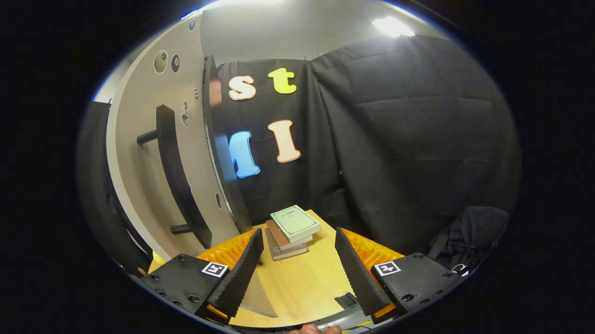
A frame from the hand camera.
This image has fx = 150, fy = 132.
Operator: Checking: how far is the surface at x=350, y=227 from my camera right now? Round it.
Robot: 104 cm
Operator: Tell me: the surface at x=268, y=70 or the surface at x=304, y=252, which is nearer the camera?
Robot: the surface at x=304, y=252
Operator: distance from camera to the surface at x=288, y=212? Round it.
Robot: 78 cm
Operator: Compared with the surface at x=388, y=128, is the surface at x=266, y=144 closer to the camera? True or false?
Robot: false
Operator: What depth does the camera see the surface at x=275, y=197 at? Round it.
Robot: 94 cm
